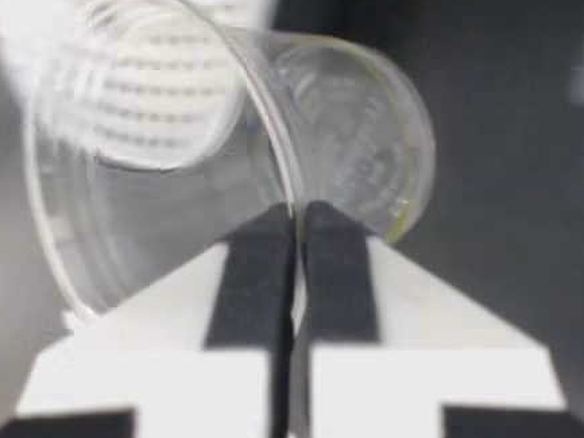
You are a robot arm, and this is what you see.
Determine the additional camera distance of the point at (x=471, y=192) over the point at (x=86, y=434). Give it in cm.
19.0 centimetres.
Depth estimate for the point at (x=433, y=2), please. Give it in cm.
25.4 centimetres.
Taking 20 centimetres as the threshold, is the point at (x=391, y=287) beyond it from the camera?
No.
Could you tell me how far apart the point at (x=360, y=34) and the point at (x=391, y=287) really are (cm)?
20.1 centimetres.
Could you work out the distance between the point at (x=86, y=434) and the point at (x=471, y=192) (cm)?
20.3 centimetres.
What is the distance between the camera and the point at (x=360, y=34) (cm)?
27.4 centimetres.
How far is the point at (x=541, y=50) from where the picture was taken (cm)?
23.2 centimetres.
